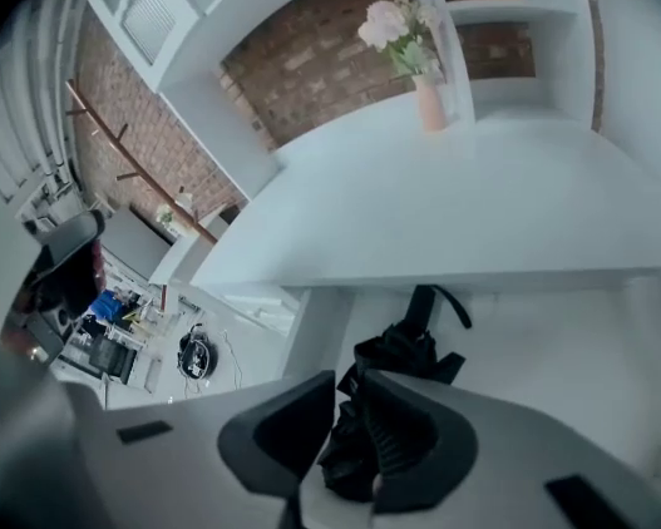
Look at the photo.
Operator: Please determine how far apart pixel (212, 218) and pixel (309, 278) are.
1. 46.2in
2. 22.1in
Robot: 1
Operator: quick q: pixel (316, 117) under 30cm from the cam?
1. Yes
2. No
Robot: 2
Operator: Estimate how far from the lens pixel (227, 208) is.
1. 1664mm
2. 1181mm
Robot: 2
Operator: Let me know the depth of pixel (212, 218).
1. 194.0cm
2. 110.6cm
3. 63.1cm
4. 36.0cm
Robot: 2
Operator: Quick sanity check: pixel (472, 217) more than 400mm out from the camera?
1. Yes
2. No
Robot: 2
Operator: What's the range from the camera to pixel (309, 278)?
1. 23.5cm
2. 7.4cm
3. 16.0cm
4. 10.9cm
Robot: 1
